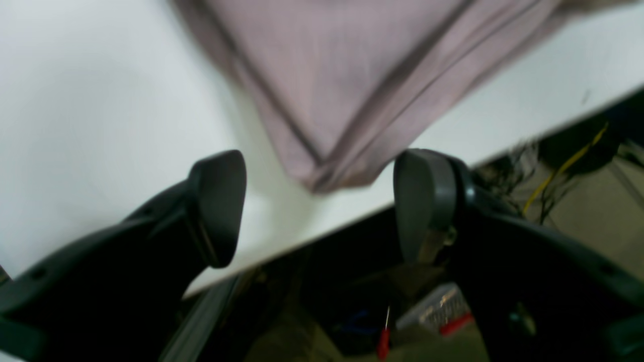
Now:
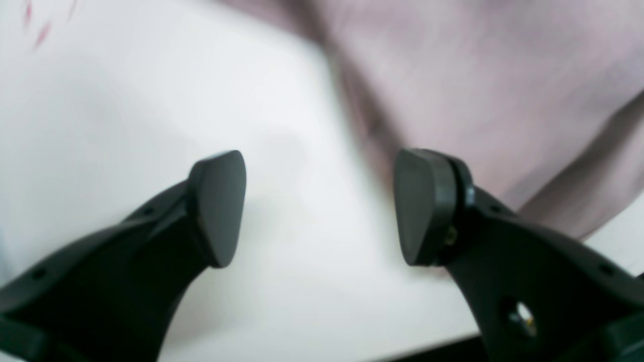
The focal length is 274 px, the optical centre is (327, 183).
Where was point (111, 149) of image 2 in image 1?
out of view
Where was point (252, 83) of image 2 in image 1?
out of view
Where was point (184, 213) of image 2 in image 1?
on the gripper
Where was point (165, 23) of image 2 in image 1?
out of view
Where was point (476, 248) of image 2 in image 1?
on the gripper
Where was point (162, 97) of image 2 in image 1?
out of view
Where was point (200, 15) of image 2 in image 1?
out of view
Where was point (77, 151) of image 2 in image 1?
out of view
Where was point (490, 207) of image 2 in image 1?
on the gripper
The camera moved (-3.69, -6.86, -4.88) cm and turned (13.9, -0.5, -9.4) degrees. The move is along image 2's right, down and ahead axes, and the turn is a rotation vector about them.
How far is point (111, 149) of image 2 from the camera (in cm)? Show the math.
In image 1: out of view, so can't triangulate
Depth by eye ≈ 25.1 cm
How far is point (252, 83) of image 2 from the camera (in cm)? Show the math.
In image 1: out of view, so can't triangulate
Depth by eye ≈ 21.2 cm
